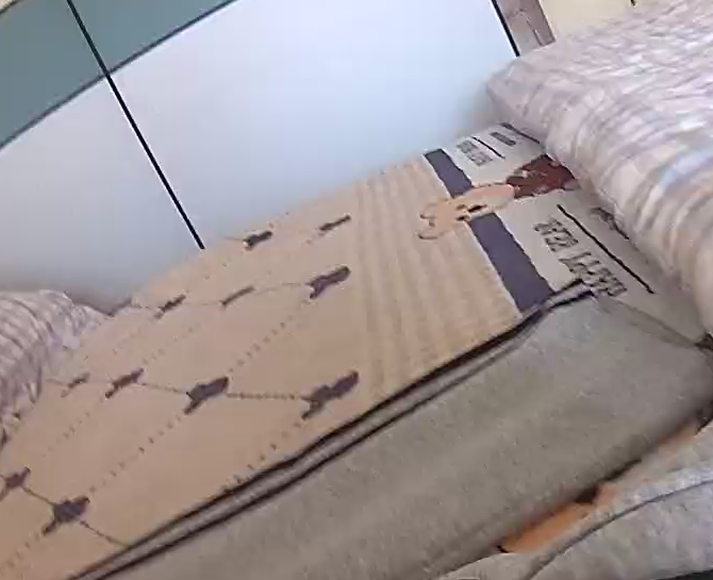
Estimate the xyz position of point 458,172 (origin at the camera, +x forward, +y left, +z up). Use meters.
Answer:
(1.130, -0.142, 0.170)

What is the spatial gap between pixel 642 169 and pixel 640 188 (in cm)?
2.0

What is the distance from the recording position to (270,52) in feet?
5.86

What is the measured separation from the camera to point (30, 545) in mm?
732

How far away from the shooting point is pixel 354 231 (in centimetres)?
109.4

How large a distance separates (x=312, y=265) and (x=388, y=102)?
0.88m

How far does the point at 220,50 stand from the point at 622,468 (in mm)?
1608

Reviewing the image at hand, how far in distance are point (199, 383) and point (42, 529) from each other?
9.68 inches

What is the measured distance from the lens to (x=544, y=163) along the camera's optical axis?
0.97m

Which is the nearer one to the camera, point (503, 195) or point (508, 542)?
point (508, 542)

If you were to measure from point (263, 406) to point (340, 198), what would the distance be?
0.69 meters

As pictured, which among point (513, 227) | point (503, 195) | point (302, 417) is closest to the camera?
point (302, 417)

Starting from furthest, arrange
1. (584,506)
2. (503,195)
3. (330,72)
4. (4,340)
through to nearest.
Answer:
(330,72) > (4,340) > (503,195) > (584,506)

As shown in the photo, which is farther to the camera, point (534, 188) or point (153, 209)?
point (153, 209)

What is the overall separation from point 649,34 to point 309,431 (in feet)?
2.54

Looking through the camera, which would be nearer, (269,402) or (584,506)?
(584,506)

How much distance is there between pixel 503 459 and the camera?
0.45 meters

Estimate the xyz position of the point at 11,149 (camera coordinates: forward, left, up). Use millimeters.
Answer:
(1866, 883, 375)

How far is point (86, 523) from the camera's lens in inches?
27.84

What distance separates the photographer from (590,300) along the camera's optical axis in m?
0.58

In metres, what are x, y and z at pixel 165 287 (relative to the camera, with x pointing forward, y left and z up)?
(1.420, 0.349, 0.010)

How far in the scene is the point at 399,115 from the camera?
1831 mm

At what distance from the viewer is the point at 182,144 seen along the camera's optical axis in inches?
73.31
